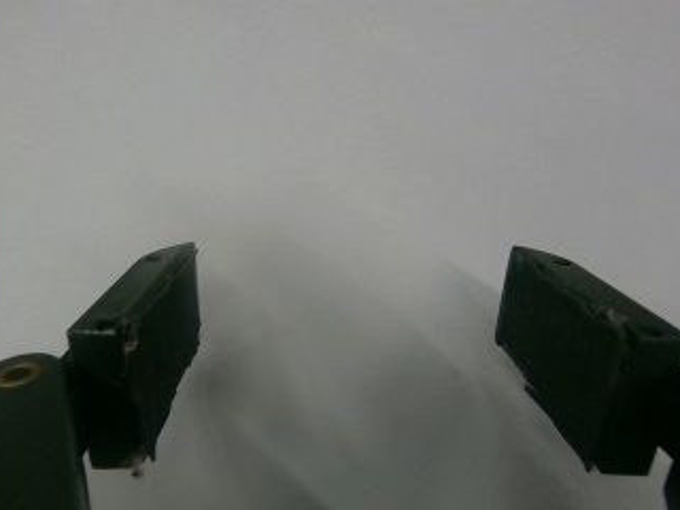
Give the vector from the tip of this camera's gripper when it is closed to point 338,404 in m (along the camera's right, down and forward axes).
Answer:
(0.000, 0.034, 0.019)

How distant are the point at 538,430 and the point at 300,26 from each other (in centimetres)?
17.9

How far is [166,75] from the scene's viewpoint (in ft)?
0.566

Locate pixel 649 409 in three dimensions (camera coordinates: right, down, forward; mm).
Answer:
(47, 24, 75)

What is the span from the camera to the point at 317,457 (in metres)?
0.125

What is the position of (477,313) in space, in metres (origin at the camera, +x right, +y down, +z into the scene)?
(0.043, 0.019, 0.151)

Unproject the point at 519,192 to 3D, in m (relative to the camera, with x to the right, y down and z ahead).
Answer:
(0.066, -0.023, 0.177)

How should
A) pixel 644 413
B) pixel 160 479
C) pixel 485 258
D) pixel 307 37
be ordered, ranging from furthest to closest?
pixel 307 37 > pixel 485 258 > pixel 160 479 > pixel 644 413

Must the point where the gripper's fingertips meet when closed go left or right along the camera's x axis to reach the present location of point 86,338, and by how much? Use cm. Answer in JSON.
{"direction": "left", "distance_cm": 3.5}

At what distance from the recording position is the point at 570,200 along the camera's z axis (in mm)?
178

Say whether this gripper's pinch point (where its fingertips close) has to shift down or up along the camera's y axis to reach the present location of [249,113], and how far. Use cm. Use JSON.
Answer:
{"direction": "up", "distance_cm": 6.2}

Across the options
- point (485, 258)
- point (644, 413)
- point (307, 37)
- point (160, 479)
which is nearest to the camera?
point (644, 413)

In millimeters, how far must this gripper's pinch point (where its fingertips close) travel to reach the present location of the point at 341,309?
33

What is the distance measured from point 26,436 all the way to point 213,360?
0.274 feet

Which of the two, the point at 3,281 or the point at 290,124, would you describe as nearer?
the point at 3,281

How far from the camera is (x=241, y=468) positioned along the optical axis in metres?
0.121

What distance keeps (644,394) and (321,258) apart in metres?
0.095

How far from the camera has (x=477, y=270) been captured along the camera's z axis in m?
0.158

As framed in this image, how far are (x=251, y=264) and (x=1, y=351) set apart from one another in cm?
7.6

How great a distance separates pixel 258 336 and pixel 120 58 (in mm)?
124

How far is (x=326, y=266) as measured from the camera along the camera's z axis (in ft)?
0.492

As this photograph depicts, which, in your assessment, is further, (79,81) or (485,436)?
(79,81)

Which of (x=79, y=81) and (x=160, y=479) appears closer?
(x=160, y=479)

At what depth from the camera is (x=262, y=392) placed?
130 millimetres

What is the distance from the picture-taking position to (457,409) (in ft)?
0.447

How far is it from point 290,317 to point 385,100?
99 millimetres

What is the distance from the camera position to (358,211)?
0.162 metres
